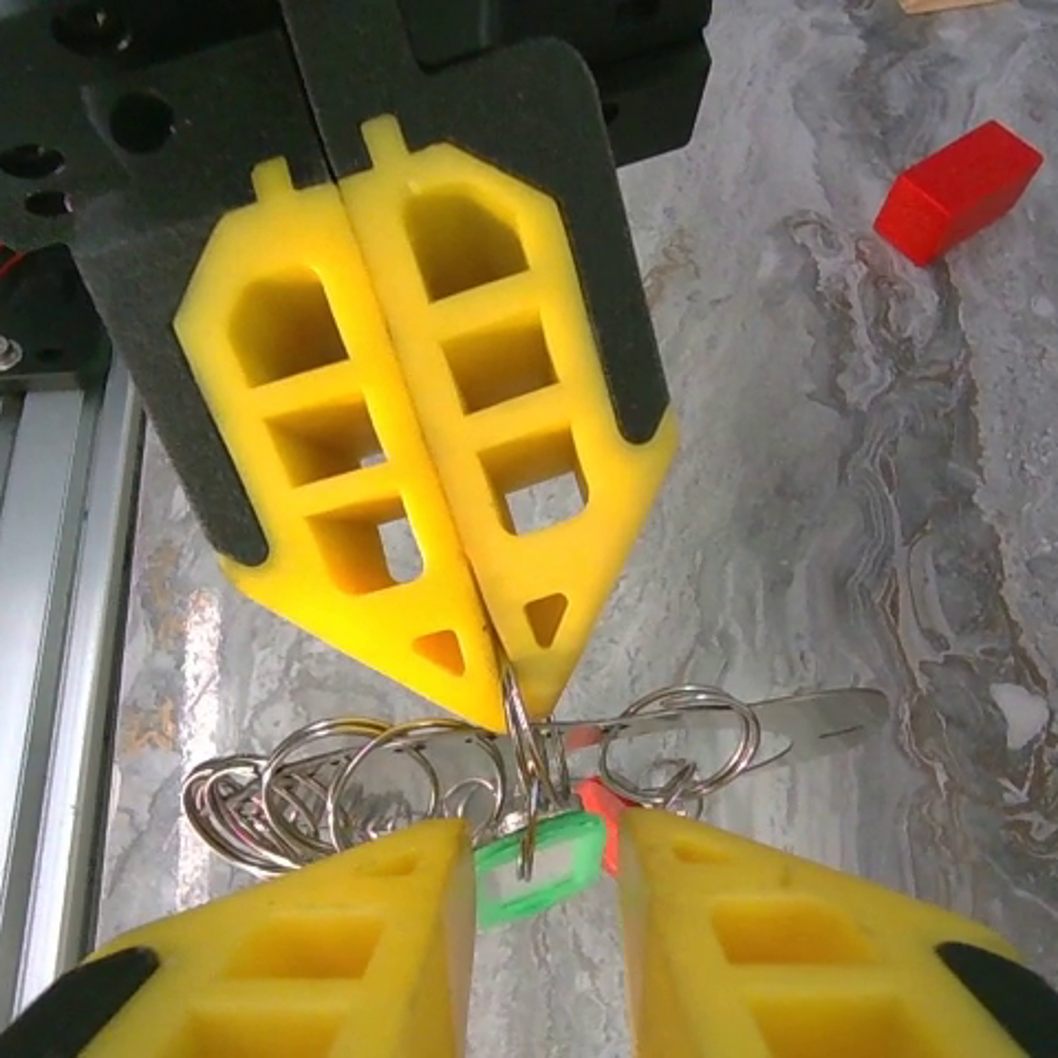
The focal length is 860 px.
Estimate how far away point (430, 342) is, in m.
0.086
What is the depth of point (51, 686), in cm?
27.7
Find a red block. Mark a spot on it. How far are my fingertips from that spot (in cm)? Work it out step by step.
Where the fingertips would meet: pixel (548, 855), depth ≈ 9.3 cm
Red block: pixel (964, 186), depth ≈ 34.6 cm
Ahead = object depth - fingertip depth = 34.6 - 9.3 = 25.3 cm
Right of the fingertips ≈ 17.1 cm
Down from the fingertips ≈ -17.5 cm
Distance = √(ahead² + right² + down²) = √(25.3² + 17.1² + (-17.5)²) = 35.2 cm
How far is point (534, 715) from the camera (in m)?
0.100
